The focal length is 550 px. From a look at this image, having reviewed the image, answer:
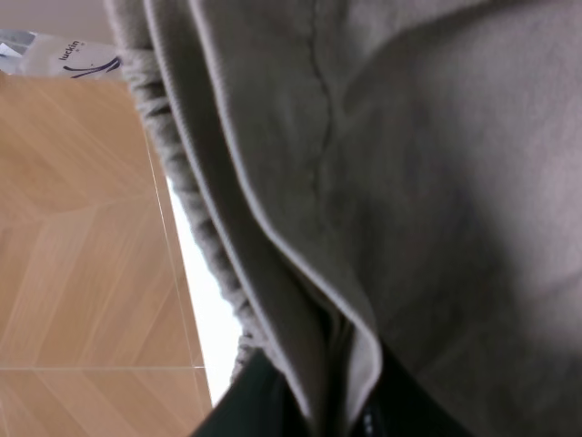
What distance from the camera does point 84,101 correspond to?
105.2 cm

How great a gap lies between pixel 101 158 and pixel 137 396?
47.4 centimetres

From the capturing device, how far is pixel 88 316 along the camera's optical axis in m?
1.148

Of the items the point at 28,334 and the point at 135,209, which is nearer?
the point at 135,209

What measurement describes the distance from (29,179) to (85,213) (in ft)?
0.551

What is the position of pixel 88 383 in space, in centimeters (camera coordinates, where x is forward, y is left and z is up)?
(117.4, 42.4, -35.3)

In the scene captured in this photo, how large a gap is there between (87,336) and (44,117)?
0.453m

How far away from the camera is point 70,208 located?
3.673 feet

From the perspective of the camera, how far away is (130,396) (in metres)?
1.121

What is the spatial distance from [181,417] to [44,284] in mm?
421

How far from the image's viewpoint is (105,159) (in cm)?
105.2

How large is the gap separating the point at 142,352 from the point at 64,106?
502mm

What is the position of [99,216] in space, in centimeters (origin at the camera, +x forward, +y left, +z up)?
(108.7, 37.3, -0.1)

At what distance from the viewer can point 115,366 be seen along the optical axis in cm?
112.9

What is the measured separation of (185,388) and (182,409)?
0.153 feet

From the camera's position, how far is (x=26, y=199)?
3.875 feet

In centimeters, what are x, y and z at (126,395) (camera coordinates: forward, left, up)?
(112.6, 33.0, -36.3)

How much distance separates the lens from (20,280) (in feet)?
4.056

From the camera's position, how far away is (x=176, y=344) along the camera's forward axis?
3.416ft
